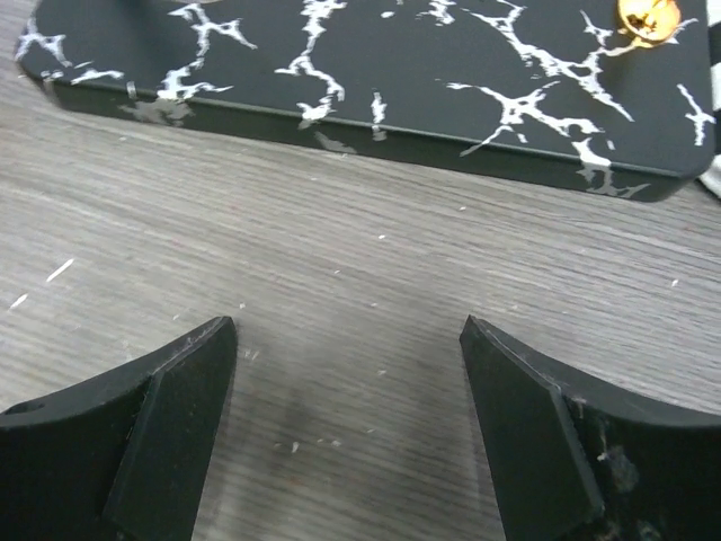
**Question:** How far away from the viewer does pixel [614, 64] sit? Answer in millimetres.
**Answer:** Roughly 164 millimetres

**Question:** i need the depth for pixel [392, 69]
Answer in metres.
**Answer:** Roughly 0.163 metres

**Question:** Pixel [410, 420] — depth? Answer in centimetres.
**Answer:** Roughly 14.4 centimetres

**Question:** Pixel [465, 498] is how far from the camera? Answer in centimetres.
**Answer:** Roughly 13.6 centimetres

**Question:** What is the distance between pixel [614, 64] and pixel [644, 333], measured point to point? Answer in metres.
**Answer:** Roughly 0.100 metres

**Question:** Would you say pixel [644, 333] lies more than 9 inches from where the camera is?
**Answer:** No

